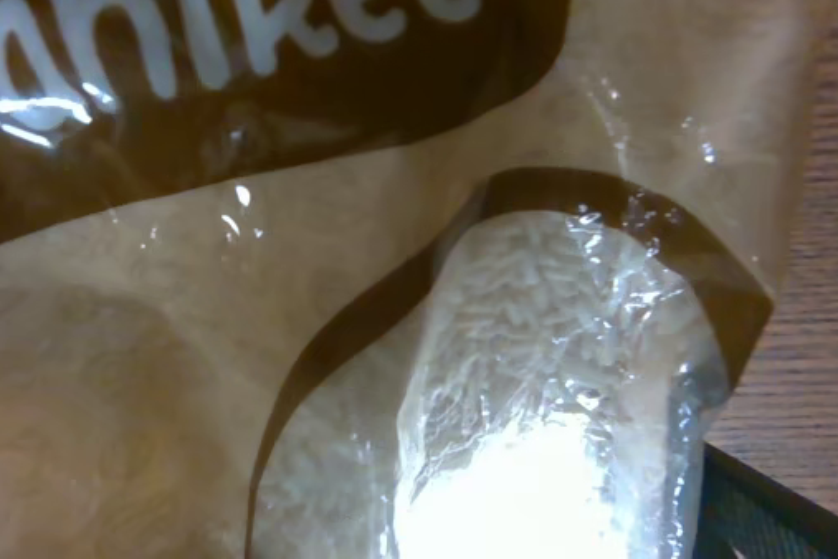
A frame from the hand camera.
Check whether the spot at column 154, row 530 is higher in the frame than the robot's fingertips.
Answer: No.
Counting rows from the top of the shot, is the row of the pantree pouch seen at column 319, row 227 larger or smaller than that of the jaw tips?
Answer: Smaller.
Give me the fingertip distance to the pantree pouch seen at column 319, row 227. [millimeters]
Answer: Roughly 55 millimeters.
